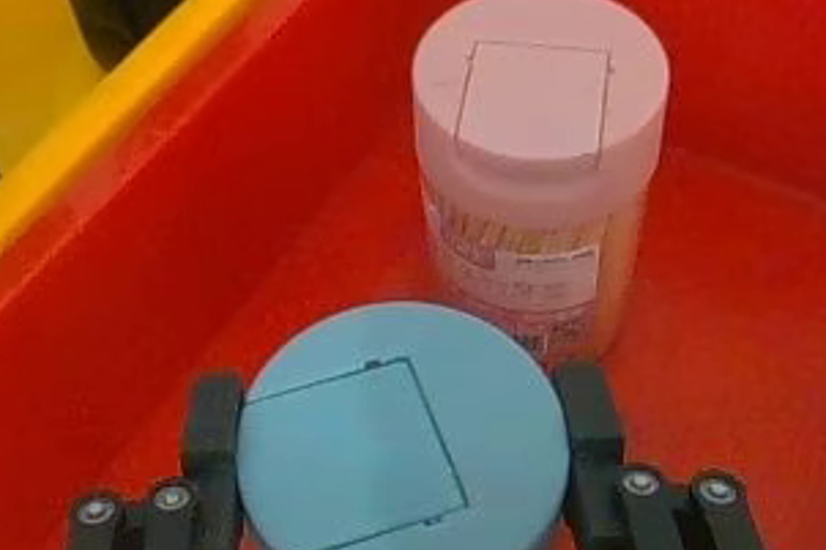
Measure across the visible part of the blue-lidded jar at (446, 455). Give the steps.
True size ≈ 4.6 cm
Edges: (236, 455), (570, 455)
Size in pixels = 570 - 236 = 334 px
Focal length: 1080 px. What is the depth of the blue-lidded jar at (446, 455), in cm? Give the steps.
Depth = focal length · true size / size in pixels = 1080 · 4.6 / 334 = 14.9 cm
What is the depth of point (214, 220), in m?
0.249
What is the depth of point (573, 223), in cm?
20.7
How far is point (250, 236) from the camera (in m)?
0.265
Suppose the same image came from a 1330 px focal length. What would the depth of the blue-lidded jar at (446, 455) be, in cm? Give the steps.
Depth = focal length · true size / size in pixels = 1330 · 4.6 / 334 = 18.3 cm
